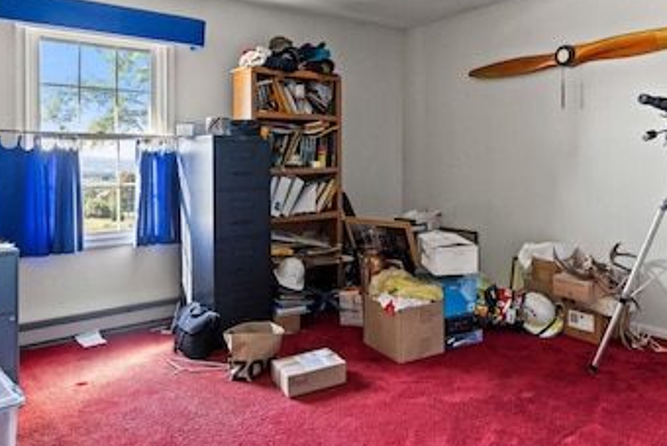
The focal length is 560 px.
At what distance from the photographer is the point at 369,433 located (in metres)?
2.36

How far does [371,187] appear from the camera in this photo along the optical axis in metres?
5.03

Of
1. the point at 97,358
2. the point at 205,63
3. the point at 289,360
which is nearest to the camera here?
the point at 289,360

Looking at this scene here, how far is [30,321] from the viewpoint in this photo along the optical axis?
12.3 feet

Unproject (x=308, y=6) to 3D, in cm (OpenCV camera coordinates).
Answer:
(-18, -172, 436)

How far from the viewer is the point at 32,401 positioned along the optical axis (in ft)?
9.56

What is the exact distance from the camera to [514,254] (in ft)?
13.5

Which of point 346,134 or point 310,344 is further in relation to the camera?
point 346,134

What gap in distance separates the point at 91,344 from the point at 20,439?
47.5 inches

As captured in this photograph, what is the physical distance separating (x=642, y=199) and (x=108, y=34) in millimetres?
3536

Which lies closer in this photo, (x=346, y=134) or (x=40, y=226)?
(x=40, y=226)

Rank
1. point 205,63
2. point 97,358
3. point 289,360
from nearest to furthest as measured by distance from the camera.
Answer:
point 289,360 → point 97,358 → point 205,63

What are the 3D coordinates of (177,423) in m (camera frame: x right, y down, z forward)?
(-0.64, 0.84, 2.59)

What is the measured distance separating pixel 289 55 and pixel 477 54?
1.51 meters

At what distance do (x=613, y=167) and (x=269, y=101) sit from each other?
2417mm

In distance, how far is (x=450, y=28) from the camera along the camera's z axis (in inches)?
179

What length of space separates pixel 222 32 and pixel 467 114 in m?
2.00

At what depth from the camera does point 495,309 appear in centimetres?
360

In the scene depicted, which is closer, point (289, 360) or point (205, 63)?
point (289, 360)

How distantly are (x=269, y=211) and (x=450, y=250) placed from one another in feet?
3.84

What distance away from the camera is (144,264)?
4.08 metres

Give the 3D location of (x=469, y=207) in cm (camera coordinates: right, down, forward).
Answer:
(113, -14, 449)

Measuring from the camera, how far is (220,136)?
3445 millimetres
